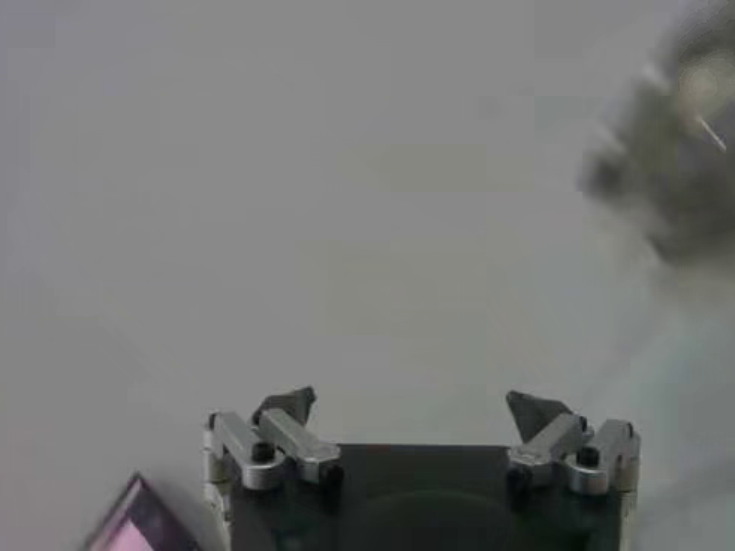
From the viewpoint of this photo, the surface at x=439, y=376 is 0.690 metres away.
Between the surface at x=650, y=402 and the surface at x=589, y=59, the distance is 0.423 metres.
From the viewpoint of this photo, the surface at x=321, y=160 is 0.690 metres away.
Seen from the camera, the surface at x=589, y=59 lies at a depth of 0.608 metres.
distance from the surface at x=690, y=131 to the surface at x=400, y=232 is roughly 0.362 metres
The picture puts the surface at x=400, y=232 at a depth of 0.681 metres.
The depth of the surface at x=228, y=280 is 0.741 metres.
